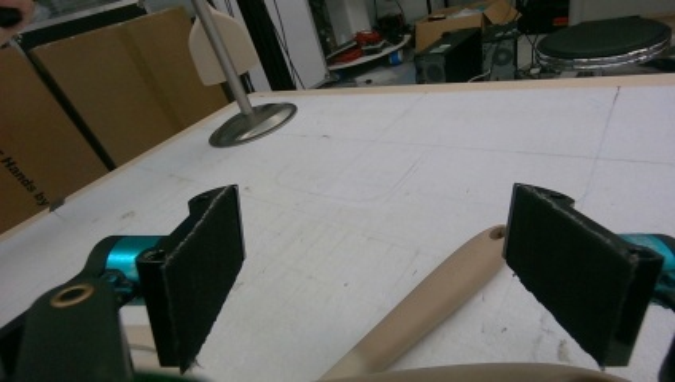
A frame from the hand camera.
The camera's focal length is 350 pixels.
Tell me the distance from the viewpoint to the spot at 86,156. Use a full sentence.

From the lens, the spot at 86,156 is about 170.1 centimetres away.

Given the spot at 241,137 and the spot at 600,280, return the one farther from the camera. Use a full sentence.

Between the spot at 241,137 and the spot at 600,280, the more distant from the lens is the spot at 241,137.

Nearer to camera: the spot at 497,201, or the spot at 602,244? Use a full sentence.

Comparing the spot at 497,201 with the spot at 602,244, the nearer to the camera is the spot at 602,244.

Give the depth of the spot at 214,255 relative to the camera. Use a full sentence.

The distance from the camera to the spot at 214,255 is 8.2 centimetres.

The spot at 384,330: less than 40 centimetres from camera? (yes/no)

Yes.

